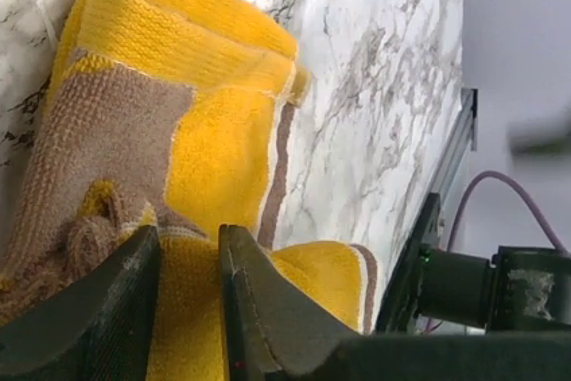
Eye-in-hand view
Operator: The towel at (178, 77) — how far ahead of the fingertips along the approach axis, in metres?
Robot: approximately 0.038 metres
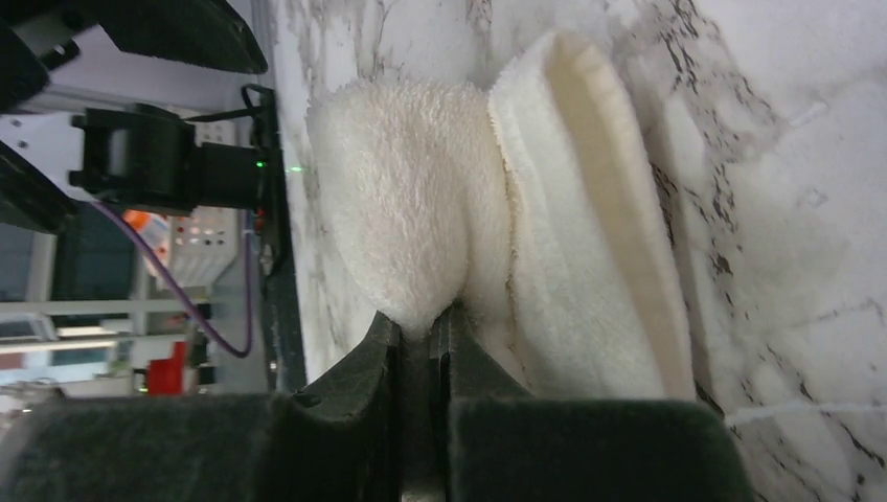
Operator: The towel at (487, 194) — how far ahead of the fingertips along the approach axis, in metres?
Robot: approximately 0.011 metres
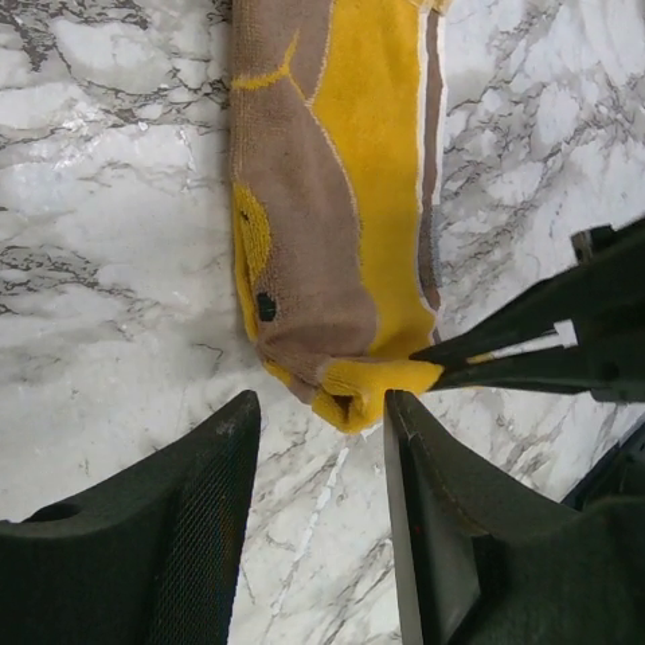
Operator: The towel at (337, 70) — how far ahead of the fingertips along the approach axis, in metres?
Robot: approximately 0.172 metres
